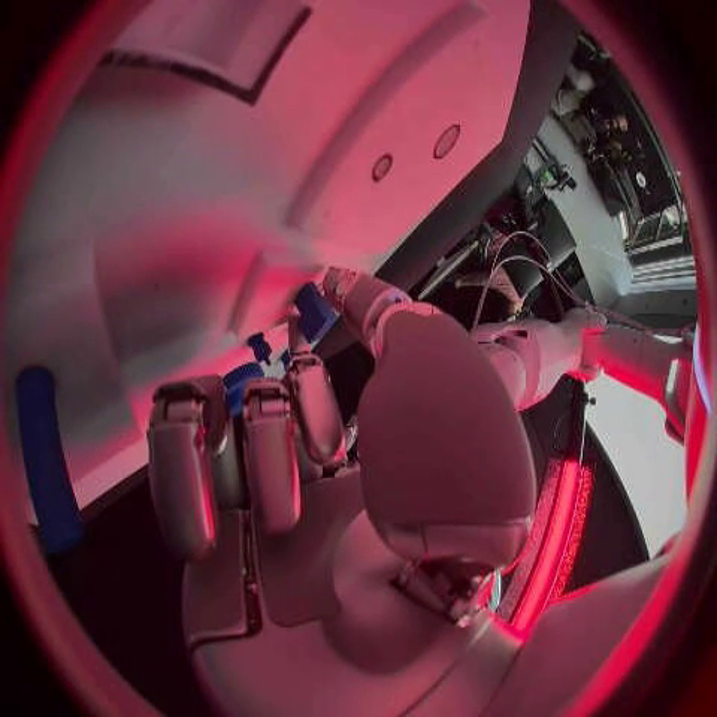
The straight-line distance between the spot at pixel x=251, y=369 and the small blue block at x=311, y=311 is nine centimetres.
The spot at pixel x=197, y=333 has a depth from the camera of eight centimetres.
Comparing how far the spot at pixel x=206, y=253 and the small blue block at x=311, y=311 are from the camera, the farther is the small blue block at x=311, y=311.
